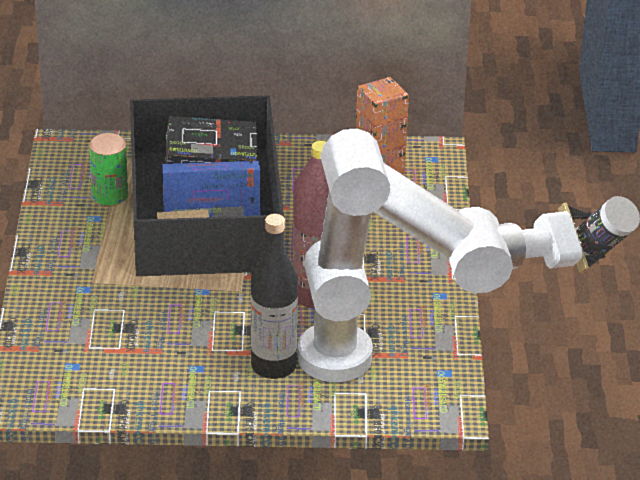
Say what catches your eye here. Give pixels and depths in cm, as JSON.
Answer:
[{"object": "bottle", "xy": [608, 225], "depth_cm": 358.2}]

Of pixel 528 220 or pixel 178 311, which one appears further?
pixel 528 220

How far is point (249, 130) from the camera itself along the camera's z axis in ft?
13.334

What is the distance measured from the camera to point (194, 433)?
141.19 inches

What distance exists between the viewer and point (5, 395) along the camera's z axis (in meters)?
3.649

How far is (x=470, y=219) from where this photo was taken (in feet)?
11.627

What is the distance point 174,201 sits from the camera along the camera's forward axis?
4.008 m

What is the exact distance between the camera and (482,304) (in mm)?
4983

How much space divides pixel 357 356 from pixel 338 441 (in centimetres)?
16.6

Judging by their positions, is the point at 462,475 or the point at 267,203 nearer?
the point at 267,203

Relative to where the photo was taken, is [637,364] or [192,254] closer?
[192,254]

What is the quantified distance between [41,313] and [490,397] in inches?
49.49

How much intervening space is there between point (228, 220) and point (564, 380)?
120.4 centimetres

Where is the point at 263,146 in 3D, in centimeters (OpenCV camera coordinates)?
(-10.7, -17.7, 421.6)

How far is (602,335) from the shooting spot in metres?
4.904

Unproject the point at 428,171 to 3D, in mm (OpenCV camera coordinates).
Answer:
(203, -128, 4177)

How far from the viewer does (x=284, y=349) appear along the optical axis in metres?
3.662

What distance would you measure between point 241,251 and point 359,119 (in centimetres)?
35.7
